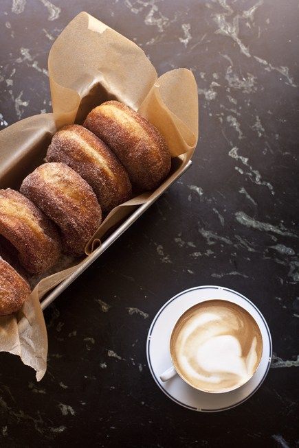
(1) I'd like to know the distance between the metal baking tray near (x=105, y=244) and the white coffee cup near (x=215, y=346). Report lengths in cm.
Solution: 17.2
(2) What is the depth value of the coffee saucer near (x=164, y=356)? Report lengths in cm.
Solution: 101.8
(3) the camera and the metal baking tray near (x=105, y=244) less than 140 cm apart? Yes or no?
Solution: yes
